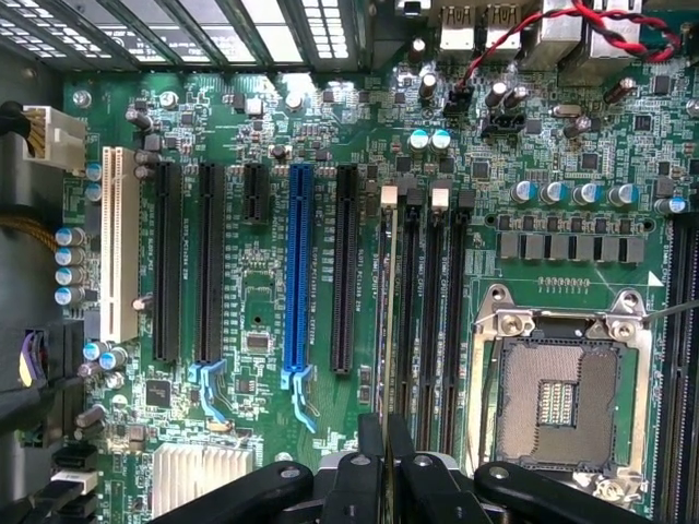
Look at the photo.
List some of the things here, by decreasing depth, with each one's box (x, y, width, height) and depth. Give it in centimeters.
cylindrical capacitor: [75, 404, 31, 24]; 20.0 cm
cylindrical capacitor: [55, 286, 30, 20]; 19.5 cm
cylindrical capacitor: [55, 266, 31, 20]; 19.4 cm
cylindrical capacitor: [55, 247, 30, 19]; 19.3 cm
cylindrical capacitor: [125, 108, 28, 24]; 19.1 cm
black PCIe slot: [330, 165, 28, 209]; 18.9 cm
black PCIe slot: [152, 163, 30, 198]; 18.8 cm
black PCIe slot: [196, 164, 29, 198]; 18.8 cm
white PCI slot: [99, 147, 41, 196]; 18.5 cm
cylindrical capacitor: [408, 129, 21, 24]; 18.1 cm
cylindrical capacitor: [511, 181, 25, 22]; 17.9 cm
cylindrical capacitor: [540, 181, 28, 23]; 17.8 cm
cylindrical capacitor: [572, 182, 30, 23]; 17.7 cm
cylindrical capacitor: [419, 73, 18, 26]; 17.6 cm
cylindrical capacitor: [607, 183, 32, 23]; 17.6 cm
cylindrical capacitor: [502, 86, 27, 23]; 17.5 cm
cylindrical capacitor: [485, 82, 23, 26]; 17.4 cm
cylindrical capacitor: [654, 198, 33, 17]; 17.4 cm
cylindrical capacitor: [562, 116, 30, 23]; 17.2 cm
cylindrical capacitor: [603, 78, 34, 26]; 16.9 cm

